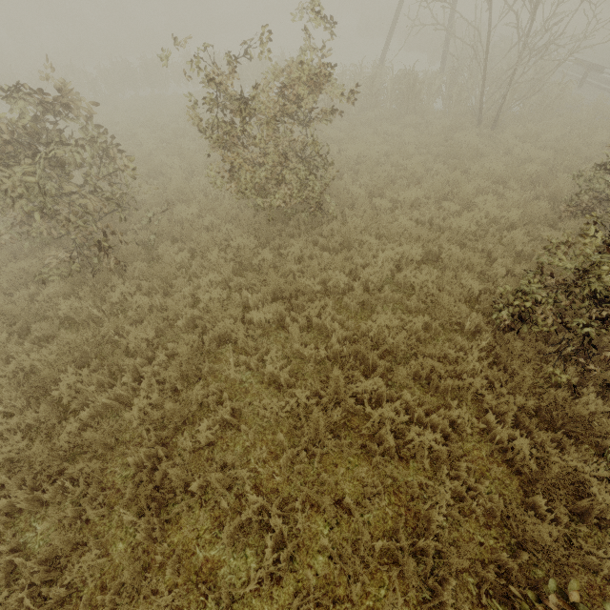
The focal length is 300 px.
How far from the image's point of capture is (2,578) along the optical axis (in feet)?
11.7

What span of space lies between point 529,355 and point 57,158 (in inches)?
382

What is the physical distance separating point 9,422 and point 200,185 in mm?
8043

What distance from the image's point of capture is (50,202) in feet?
19.4

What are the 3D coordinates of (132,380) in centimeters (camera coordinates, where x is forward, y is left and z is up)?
(530, 299, -132)

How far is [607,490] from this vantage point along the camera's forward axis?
3512 millimetres

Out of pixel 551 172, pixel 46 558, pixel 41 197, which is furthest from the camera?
pixel 551 172

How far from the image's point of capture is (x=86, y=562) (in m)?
3.72

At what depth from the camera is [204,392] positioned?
5.05m

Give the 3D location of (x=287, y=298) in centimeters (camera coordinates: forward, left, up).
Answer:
(663, 38, 13)

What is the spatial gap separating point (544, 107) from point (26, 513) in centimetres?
1977

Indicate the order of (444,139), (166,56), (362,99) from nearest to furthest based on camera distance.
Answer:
1. (166,56)
2. (444,139)
3. (362,99)

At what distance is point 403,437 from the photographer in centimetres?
450

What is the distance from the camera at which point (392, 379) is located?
16.5ft

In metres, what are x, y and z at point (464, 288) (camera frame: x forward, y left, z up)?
(6.35, -3.32, 0.35)

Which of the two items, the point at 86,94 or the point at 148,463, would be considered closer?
the point at 148,463

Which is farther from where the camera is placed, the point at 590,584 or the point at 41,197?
the point at 41,197

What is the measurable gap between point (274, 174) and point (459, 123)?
9.71m

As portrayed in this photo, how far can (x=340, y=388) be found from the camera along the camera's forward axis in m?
4.69

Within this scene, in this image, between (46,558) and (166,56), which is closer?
(46,558)

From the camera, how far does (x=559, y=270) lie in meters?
5.47
